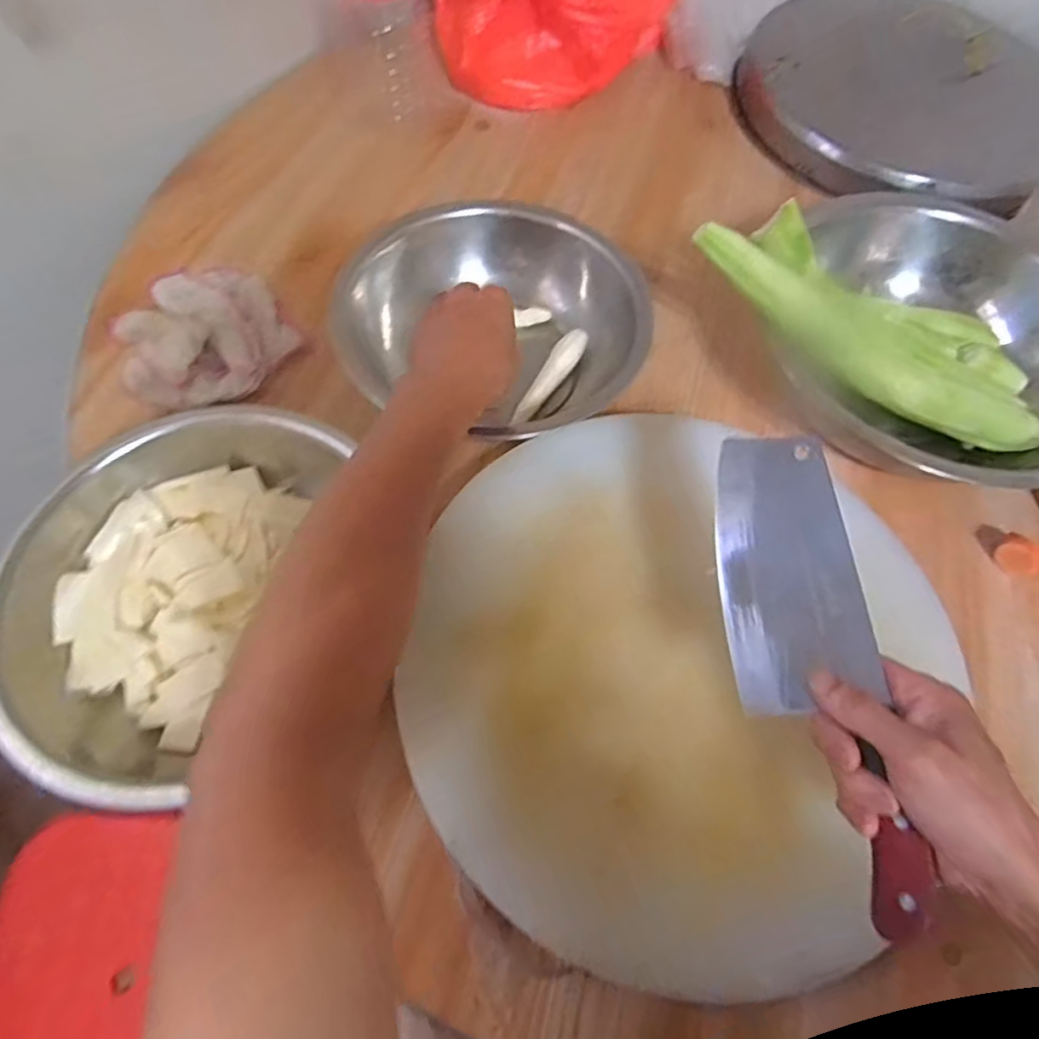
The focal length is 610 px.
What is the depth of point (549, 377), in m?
0.574
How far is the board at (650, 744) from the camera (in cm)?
45.3
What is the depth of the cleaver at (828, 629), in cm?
37.5
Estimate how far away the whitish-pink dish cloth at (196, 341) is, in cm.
57.6
